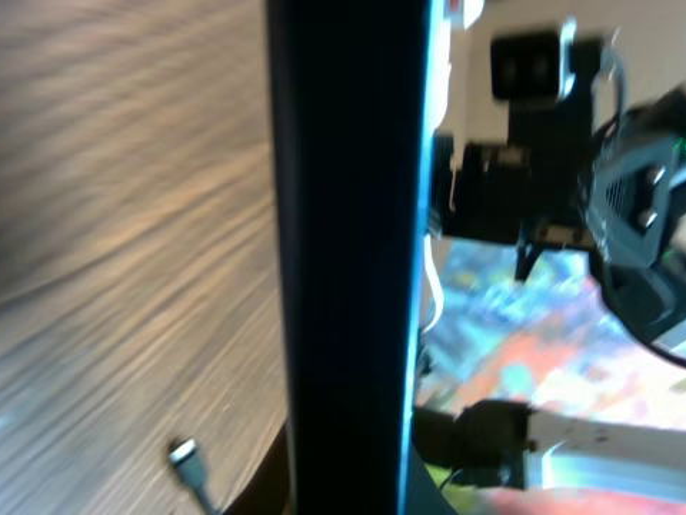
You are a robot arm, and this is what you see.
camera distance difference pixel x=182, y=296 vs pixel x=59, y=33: 6.3 cm
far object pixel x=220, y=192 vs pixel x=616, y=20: pixel x=616, y=20
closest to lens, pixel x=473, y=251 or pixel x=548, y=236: pixel x=548, y=236
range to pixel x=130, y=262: 16.1 cm
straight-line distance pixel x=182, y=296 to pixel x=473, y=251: 94.4 cm
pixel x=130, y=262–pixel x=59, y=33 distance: 7.2 cm
